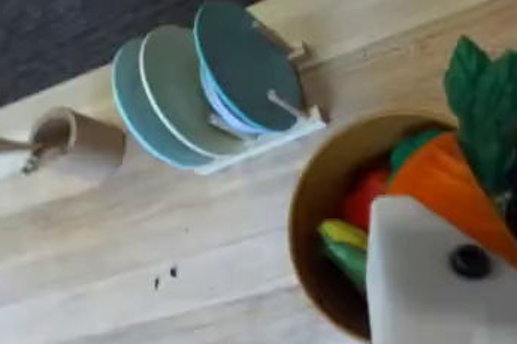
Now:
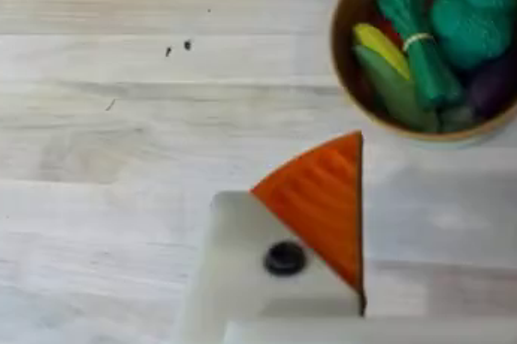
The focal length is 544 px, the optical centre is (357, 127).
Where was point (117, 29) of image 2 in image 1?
[104, 273]
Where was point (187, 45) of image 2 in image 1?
[173, 272]
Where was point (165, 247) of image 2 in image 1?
out of view
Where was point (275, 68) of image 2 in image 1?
[261, 272]
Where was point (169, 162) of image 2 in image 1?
out of view
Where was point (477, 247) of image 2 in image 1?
out of view
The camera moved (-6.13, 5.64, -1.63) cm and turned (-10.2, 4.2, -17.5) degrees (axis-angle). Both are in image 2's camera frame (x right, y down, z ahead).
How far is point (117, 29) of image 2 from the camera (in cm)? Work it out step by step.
Match in image 1: (104, 273)
Lens distortion: small
Corrected for the turn = (104, 273) rotated by (10.2, -4.2, 17.5) degrees = (41, 88)
Parallax in x = 41 - 117 = -76 px
Pixels from centre = 41 - 357 = -316 px
Depth = (focal length * move right - pixels from centre * move ahead) / parallax = (544 * (-6.13) - (-316) * (-1.63)) / (-76) = (-3334.72 - 515.08) / (-76) = -3849.8 / (-76) = 50.7 cm
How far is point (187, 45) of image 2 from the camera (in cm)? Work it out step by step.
Match in image 1: (173, 272)
Lens distortion: small
Corrected for the turn = (173, 272) rotated by (10.2, -4.2, 17.5) degrees = (111, 108)
Parallax in x = 111 - 187 = -76 px
Pixels from centre = 111 - 357 = -246 px
Depth = (focal length * move right - pixels from centre * move ahead) / parallax = (544 * (-6.13) - (-246) * (-1.63)) / (-76) = (-3334.72 - 400.98) / (-76) = -3735.7 / (-76) = 49.2 cm
